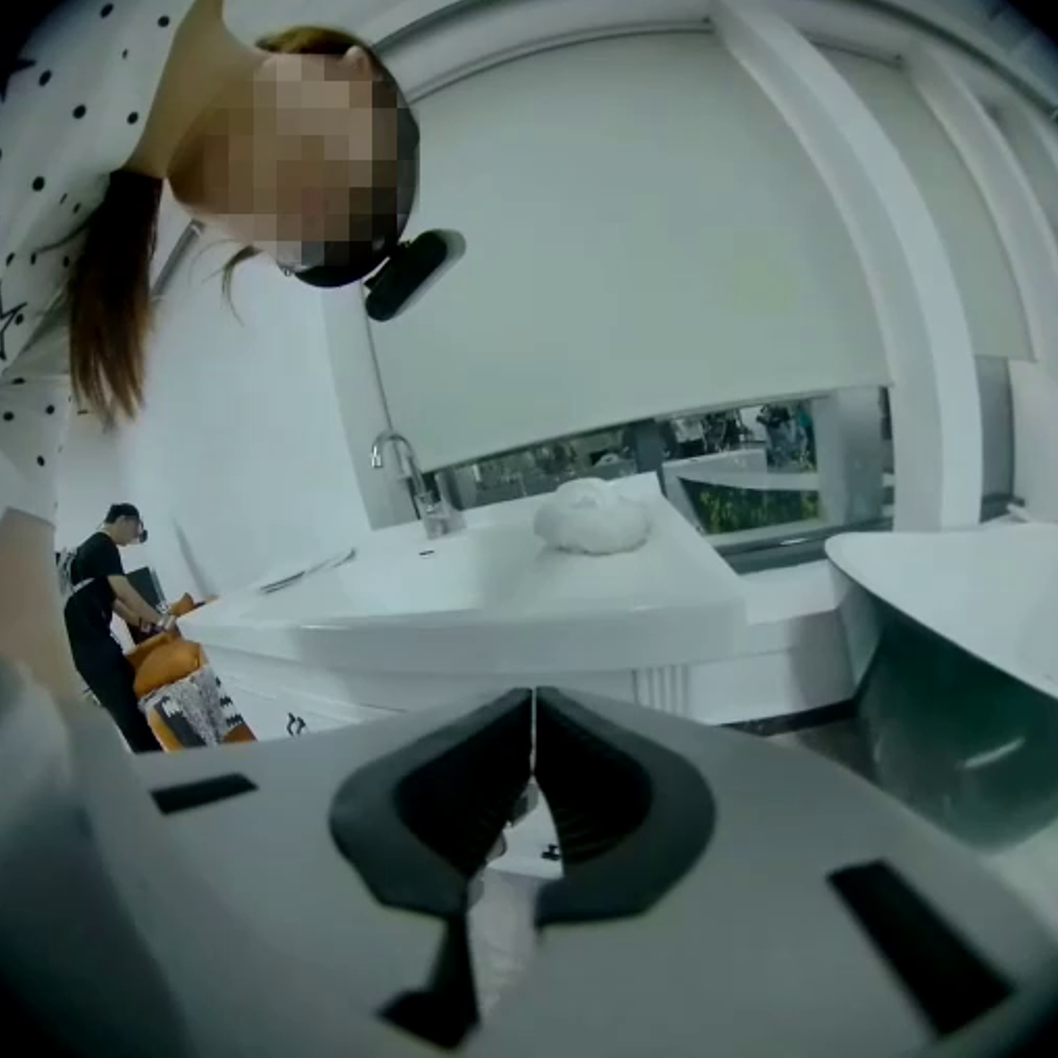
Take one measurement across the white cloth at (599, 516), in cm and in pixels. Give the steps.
Real span ≈ 16.8 cm
Edge pixels: (535, 516), (651, 516)
Span in pixels = 651 − 535 = 116 px
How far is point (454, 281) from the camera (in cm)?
75.4
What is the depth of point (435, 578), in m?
0.59
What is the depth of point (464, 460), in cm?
90.5
